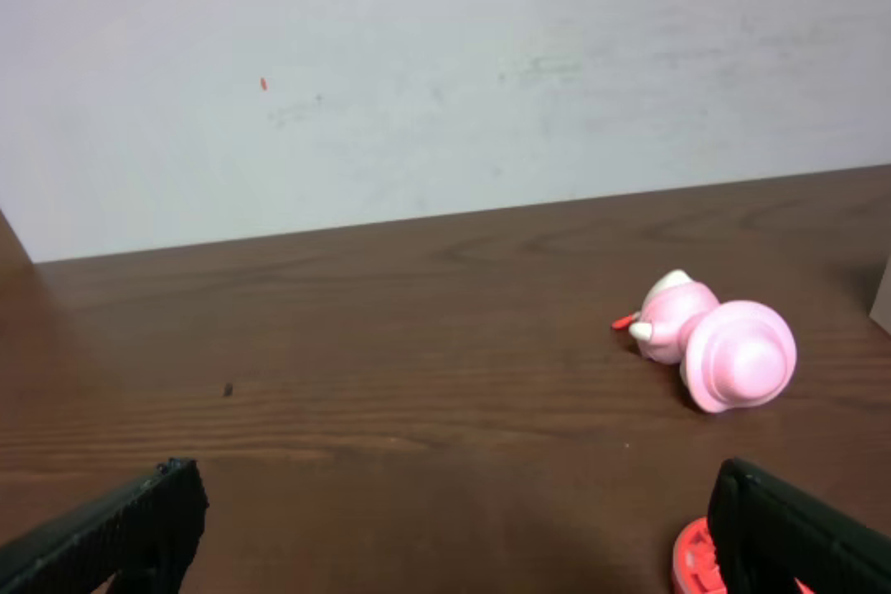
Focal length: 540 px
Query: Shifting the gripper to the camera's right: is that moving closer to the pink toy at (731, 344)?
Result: yes
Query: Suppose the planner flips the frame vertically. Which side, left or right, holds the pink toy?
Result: right
